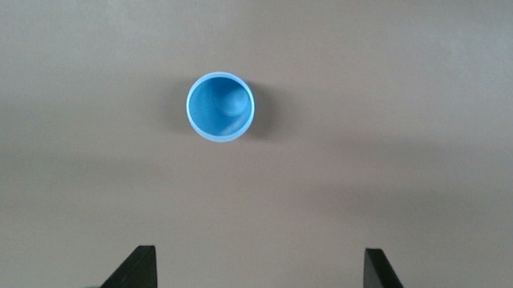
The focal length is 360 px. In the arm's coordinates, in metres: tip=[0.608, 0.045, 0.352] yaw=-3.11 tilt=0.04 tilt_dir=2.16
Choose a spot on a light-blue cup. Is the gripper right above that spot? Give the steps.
Light-blue cup: at (220, 100)
Going straight down, the gripper lands at: (272, 131)
Offset right in the picture ~ -0.073 m
Offset up in the picture ~ 0.047 m
Picture right, in the arm's axes = (cos(yaw), sin(yaw)) = (cos(-3.11), sin(-3.11)) = (-1.000, -0.032)
Picture up, in the arm's axes = (-sin(yaw), cos(yaw)) = (0.032, -1.000)
Move = offset right * picture right + offset up * picture up = -0.073 * (-1.000, -0.032) + 0.047 * (0.032, -1.000) = (0.075, -0.045) m
New position = tip + move = (0.608, 0.045) + (0.075, -0.045) = (0.683, 0.000) m
Distance to move = sqrt(0.075**2 + (-0.045)**2) = 0.087 m
Lined up (within 0.02 m)? 0.087 >= 0.02, so no
